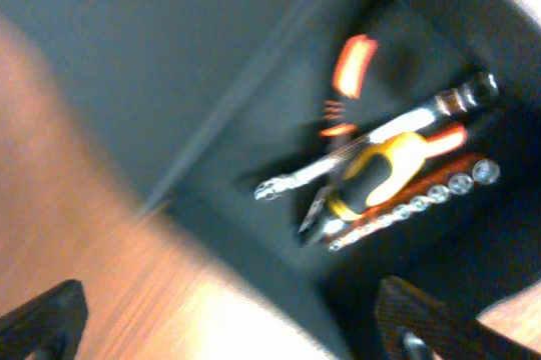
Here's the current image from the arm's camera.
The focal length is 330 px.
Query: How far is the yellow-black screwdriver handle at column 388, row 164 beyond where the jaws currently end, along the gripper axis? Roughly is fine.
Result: Estimated 0.11 metres.
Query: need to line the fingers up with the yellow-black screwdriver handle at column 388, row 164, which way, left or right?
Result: Right, as far as I can tell.
